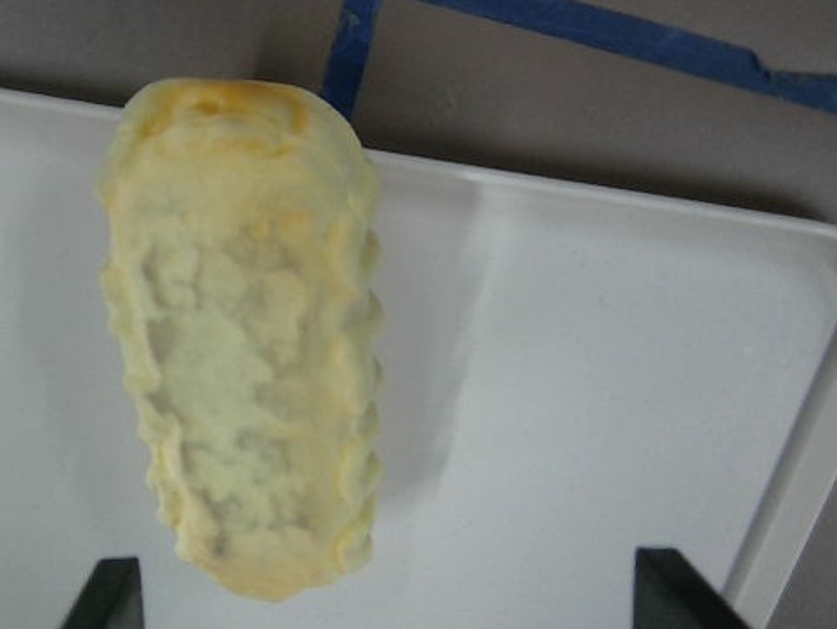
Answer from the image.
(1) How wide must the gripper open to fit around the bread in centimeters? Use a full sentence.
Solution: The bread is approximately 6.3 centimetres in width.
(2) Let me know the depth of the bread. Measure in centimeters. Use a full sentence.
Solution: Measured from the camera, the bread is 17.4 centimetres away.
